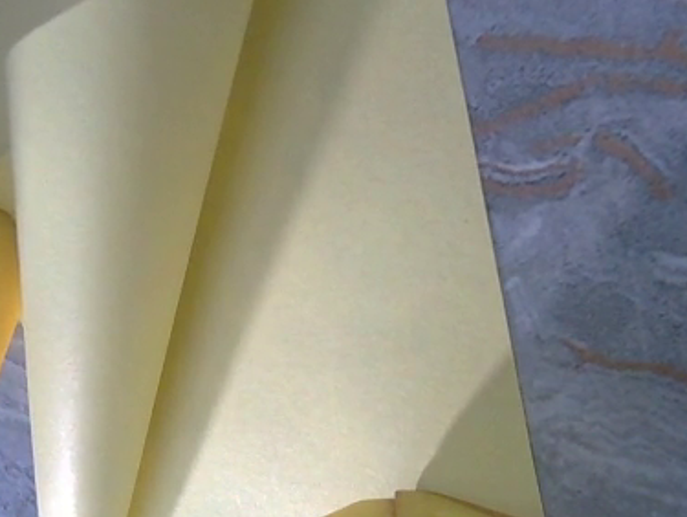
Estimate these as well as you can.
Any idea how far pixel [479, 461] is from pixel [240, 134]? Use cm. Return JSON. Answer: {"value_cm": 4.9}
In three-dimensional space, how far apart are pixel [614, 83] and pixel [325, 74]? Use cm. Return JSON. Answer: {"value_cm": 3.2}
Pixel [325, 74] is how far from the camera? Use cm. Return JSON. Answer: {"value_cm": 8.0}
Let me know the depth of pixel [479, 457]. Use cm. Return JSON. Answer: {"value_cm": 8.4}
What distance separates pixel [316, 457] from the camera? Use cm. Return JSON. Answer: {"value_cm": 9.9}
